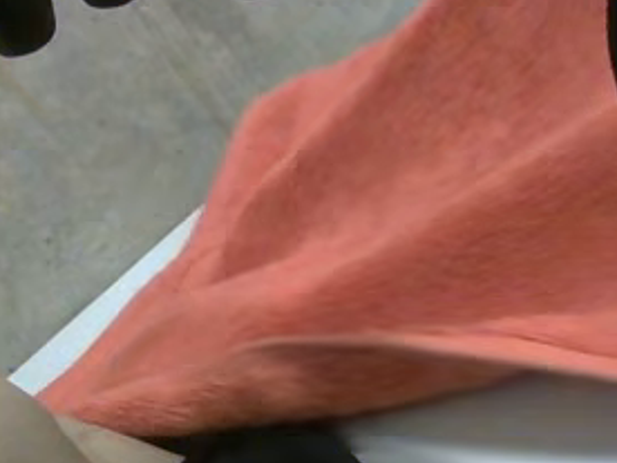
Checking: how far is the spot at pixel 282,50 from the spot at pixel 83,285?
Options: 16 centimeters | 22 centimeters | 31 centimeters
22 centimeters
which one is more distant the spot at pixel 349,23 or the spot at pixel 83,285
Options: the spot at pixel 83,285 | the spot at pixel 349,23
the spot at pixel 349,23
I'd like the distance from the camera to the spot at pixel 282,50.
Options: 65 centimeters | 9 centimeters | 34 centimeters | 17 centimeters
65 centimeters
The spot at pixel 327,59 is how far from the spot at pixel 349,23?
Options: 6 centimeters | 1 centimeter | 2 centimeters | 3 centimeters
3 centimeters
